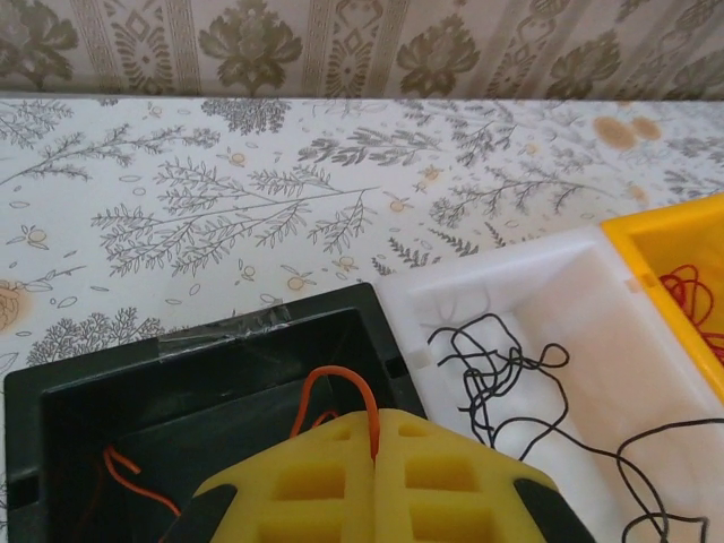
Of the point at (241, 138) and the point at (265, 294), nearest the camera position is the point at (265, 294).
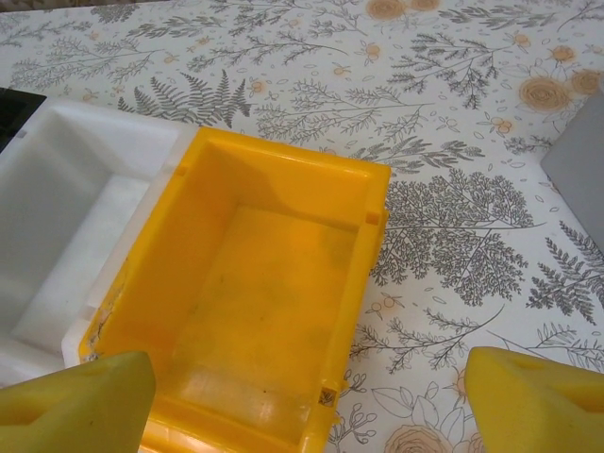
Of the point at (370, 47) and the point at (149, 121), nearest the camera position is the point at (149, 121).
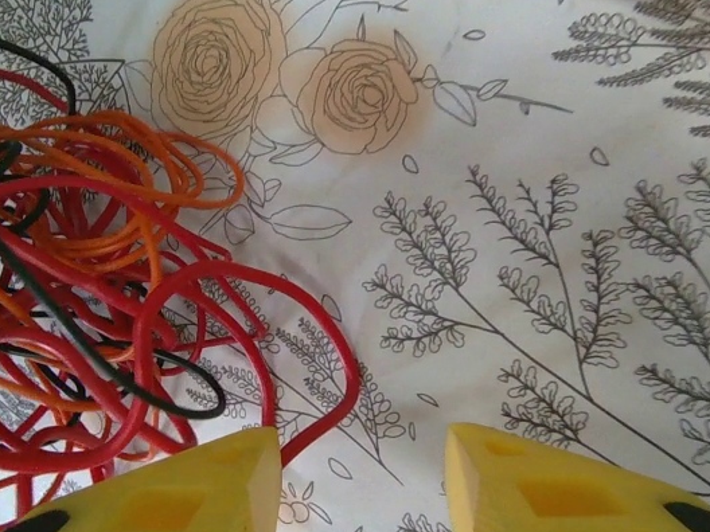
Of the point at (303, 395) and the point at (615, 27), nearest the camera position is the point at (615, 27).
